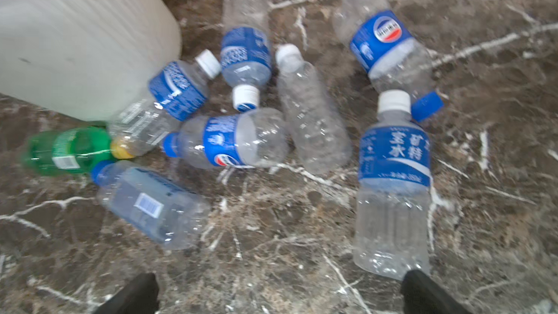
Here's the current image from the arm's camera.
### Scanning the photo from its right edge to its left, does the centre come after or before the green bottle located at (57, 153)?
before

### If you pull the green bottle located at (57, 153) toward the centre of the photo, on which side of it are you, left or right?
right

